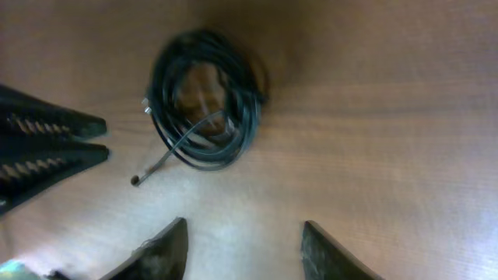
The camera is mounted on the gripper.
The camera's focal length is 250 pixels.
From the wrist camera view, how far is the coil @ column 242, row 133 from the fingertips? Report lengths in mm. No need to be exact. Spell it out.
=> One hundred eight millimetres.
